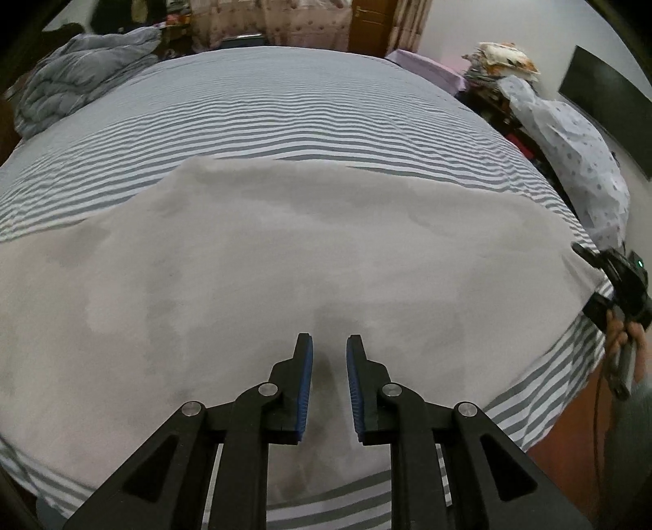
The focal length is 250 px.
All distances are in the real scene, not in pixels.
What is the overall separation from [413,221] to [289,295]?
12.2 centimetres

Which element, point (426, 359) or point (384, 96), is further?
point (384, 96)

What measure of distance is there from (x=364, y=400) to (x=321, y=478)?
2.78 inches

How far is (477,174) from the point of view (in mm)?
300

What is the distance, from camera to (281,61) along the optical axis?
55.3 centimetres

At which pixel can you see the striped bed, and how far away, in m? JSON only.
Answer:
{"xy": [285, 106], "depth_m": 0.312}

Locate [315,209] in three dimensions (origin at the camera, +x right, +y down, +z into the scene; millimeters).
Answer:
(-8, -49, 187)

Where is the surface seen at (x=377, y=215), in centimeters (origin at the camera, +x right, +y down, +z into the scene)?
(4.1, -4.8, 19.5)

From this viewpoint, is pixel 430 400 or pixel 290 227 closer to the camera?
pixel 430 400

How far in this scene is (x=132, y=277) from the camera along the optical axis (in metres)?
0.133

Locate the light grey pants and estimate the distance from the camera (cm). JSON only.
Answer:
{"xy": [285, 261], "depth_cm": 16.0}

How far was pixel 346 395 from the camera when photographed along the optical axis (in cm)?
12.2

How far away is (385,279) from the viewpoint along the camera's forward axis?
16.4cm

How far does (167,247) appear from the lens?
0.150 m

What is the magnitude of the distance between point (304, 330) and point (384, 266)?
72mm

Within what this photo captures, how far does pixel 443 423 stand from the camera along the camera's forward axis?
0.063 meters

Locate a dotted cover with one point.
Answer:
(571, 155)

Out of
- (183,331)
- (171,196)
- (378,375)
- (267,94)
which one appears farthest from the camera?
(267,94)

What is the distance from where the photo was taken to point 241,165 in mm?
193

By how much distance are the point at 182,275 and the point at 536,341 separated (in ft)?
0.978

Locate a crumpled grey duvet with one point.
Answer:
(82, 73)
